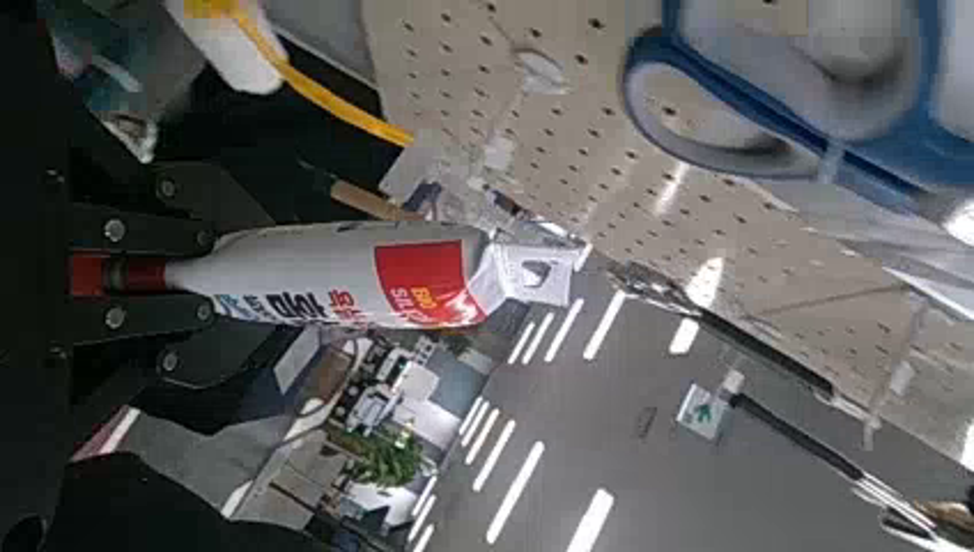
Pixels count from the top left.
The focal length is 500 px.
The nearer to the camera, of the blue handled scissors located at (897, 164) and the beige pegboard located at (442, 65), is the blue handled scissors.
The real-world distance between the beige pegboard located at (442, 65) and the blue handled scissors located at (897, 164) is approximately 30.3 cm.
